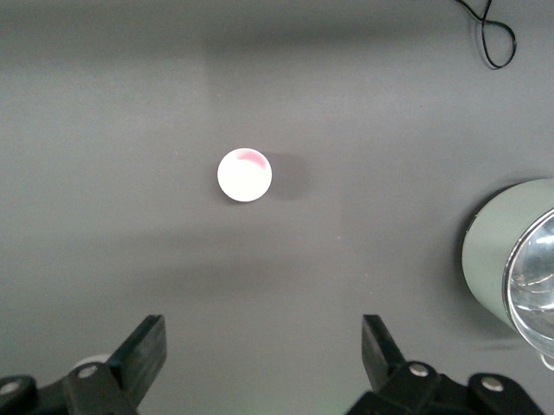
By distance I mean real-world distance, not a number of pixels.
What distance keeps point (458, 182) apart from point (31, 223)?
0.734 meters

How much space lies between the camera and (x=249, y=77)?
0.526m

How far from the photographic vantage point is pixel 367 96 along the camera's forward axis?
1.739 feet

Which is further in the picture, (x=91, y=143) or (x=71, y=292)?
(x=71, y=292)

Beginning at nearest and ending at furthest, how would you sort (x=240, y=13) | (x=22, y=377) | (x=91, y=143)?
(x=22, y=377)
(x=240, y=13)
(x=91, y=143)

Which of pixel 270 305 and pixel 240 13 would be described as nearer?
pixel 240 13

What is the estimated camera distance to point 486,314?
0.606 m

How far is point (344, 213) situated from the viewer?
0.570 m

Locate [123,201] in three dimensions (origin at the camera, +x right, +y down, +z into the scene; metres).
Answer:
(-0.266, -0.012, 0.569)

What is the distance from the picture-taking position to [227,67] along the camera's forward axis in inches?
20.58

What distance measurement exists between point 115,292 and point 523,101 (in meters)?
0.761

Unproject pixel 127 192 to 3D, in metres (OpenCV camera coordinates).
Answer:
(-0.257, -0.028, 0.565)

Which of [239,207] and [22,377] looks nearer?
[22,377]

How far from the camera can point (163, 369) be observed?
0.635 meters

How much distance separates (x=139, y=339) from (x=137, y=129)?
1.598 feet

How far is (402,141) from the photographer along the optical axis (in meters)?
0.544

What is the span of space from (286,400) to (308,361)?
0.096 meters

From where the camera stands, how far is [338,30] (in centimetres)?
51.1

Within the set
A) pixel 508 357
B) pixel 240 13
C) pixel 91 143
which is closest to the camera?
pixel 240 13

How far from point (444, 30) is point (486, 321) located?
0.507 metres

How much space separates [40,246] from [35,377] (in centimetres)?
26.7

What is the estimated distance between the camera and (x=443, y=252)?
582 millimetres

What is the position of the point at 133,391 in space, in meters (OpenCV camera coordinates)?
(-0.053, 0.067, 0.121)
